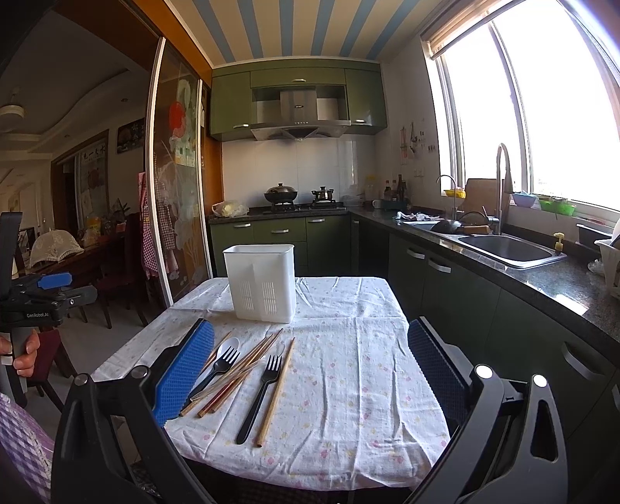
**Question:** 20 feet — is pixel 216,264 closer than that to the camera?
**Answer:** Yes.

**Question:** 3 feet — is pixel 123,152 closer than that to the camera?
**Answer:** No.

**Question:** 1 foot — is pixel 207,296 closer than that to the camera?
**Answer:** No.

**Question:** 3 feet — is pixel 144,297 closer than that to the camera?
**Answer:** No.

